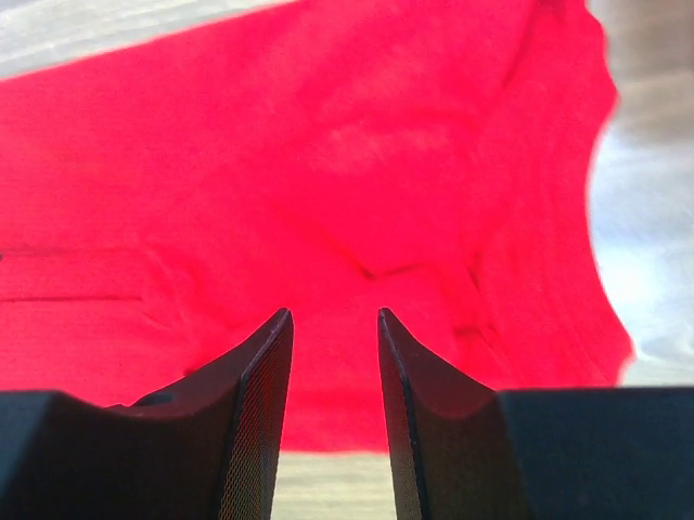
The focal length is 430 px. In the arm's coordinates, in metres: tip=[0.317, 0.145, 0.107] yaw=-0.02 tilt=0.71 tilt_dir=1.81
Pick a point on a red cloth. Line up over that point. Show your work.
Red cloth: pixel (329, 159)
Where the gripper would land: (375, 267)
Offset right in the image ≈ -0.023 m
Offset up in the image ≈ 0.059 m
Image right, in the arm's axes = (cos(yaw), sin(yaw)) = (cos(-0.02), sin(-0.02)) = (1.000, -0.020)
Image up, in the arm's axes = (-sin(yaw), cos(yaw)) = (0.020, 1.000)
Move = offset right × image right + offset up × image up = -0.023 × (1.000, -0.020) + 0.059 × (0.020, 1.000) = (-0.022, 0.059) m
Target = tip + move = (0.317, 0.145) + (-0.022, 0.059) = (0.295, 0.204) m
Length of the move = √((-0.022)² + 0.059²) = 0.063 m
Already lined up (within 0.02 m)? 0.063 ≥ 0.02, so no
